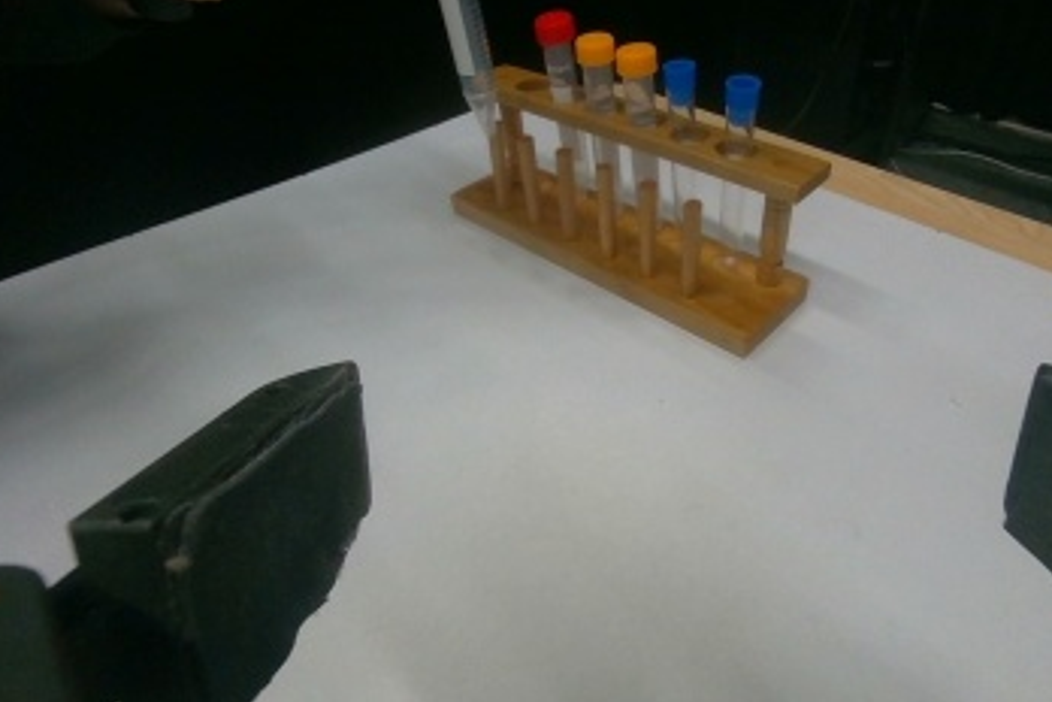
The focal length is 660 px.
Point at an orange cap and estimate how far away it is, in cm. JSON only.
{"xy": [636, 55], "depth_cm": 33.6}
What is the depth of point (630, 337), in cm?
36.1
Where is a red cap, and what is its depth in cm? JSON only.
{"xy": [554, 25], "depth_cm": 35.9}
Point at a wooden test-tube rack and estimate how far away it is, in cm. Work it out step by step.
Location: (648, 255)
Opposite edges: (614, 292), (670, 126)
Span in pixels = √((670 - 614)² + (292 - 126)²) = 175 px
Physical span ≈ 9.7 cm
Distance from the camera = focal length · physical span / span in pixels = 660 · 9.7 / 175 = 36.6 cm
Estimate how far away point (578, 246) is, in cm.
40.1
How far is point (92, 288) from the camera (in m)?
0.40
